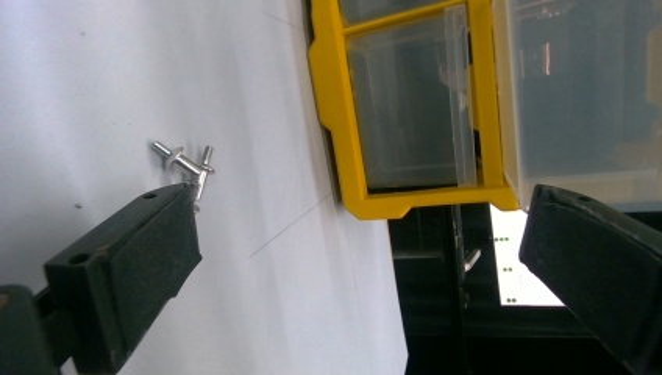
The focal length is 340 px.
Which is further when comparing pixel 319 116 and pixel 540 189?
pixel 319 116

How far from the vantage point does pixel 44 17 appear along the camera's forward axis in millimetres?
85

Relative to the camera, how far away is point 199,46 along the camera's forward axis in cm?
13.9

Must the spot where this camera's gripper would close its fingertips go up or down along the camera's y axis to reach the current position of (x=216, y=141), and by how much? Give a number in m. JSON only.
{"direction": "up", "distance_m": 0.026}

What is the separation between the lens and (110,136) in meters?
0.099

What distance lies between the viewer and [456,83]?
21.1 centimetres

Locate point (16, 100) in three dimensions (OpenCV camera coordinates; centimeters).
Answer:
(-7.2, -2.0, 7.8)

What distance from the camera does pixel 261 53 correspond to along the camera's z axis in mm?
184

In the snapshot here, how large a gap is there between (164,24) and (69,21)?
37mm

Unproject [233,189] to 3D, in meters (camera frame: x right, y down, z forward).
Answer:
(-0.043, 0.001, 0.152)

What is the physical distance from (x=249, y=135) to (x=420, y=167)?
0.132m

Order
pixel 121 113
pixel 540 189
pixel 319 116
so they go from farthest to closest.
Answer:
1. pixel 319 116
2. pixel 121 113
3. pixel 540 189

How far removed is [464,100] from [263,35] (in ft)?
0.420

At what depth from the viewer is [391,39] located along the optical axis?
23.2 centimetres

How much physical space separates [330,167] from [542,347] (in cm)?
123.8

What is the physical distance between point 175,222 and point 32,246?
0.113 feet

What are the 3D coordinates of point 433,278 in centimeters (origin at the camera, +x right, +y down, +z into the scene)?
(54.7, 48.6, 180.1)

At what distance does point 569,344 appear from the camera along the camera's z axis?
1.097 metres

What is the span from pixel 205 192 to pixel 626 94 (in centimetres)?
23.2

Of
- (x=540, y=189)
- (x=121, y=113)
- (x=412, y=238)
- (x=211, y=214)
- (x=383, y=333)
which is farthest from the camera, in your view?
(x=412, y=238)

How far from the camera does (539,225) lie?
0.267 feet

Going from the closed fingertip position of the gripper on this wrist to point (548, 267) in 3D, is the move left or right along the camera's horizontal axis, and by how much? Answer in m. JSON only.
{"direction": "right", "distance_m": 0.043}

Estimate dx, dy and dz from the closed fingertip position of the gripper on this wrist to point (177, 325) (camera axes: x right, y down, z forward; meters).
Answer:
(-0.062, 0.041, 0.005)

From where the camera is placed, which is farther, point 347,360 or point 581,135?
point 347,360

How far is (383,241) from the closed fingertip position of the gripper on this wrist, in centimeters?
30.7

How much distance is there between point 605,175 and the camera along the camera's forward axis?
0.659 ft
